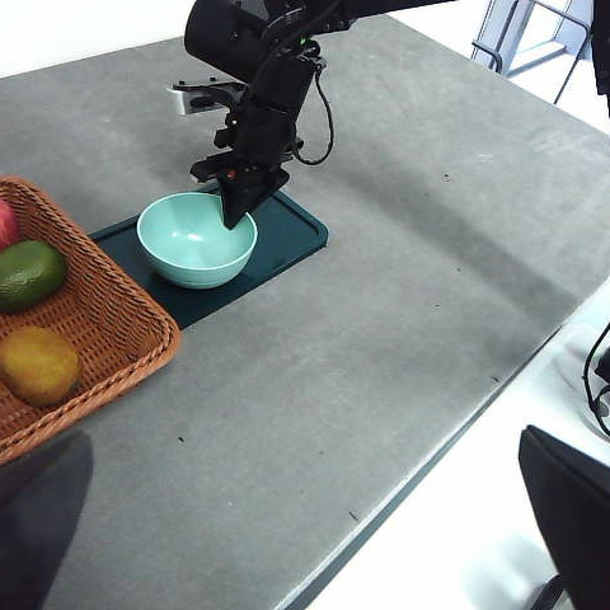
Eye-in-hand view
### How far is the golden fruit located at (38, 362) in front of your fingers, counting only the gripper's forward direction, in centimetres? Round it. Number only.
31

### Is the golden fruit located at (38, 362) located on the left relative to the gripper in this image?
Yes.

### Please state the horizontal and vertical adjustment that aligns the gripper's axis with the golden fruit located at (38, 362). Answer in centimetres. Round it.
22 to the left / 13 down

